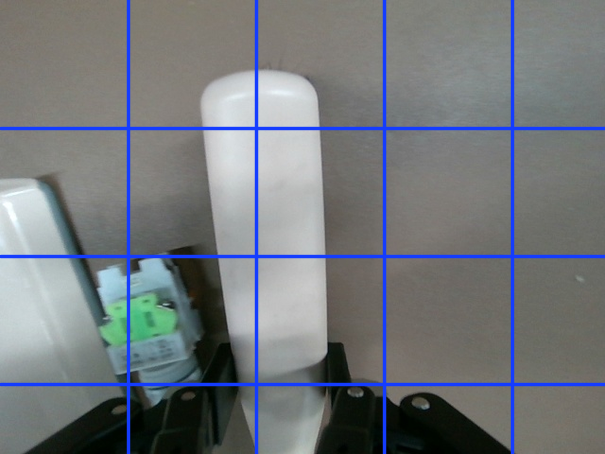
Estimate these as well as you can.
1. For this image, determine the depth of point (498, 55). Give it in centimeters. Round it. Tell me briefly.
The range from the camera to point (498, 55) is 17 cm.
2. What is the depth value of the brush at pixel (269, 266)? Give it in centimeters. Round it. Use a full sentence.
The z-distance from the camera to the brush at pixel (269, 266) is 12 cm.
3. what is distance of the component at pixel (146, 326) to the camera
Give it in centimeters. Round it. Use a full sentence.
The estimated depth of the component at pixel (146, 326) from the camera is 16 cm.
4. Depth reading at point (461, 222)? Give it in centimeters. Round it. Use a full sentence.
The distance from the camera to point (461, 222) comes out to 19 cm.
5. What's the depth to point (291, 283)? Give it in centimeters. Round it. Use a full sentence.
The estimated depth of point (291, 283) from the camera is 13 cm.
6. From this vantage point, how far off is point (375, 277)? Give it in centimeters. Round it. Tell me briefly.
From the lens, point (375, 277) is about 19 cm away.
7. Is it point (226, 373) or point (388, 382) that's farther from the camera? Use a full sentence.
Between point (226, 373) and point (388, 382), the greater distance from the camera belongs to point (388, 382).
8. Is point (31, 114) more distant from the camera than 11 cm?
yes
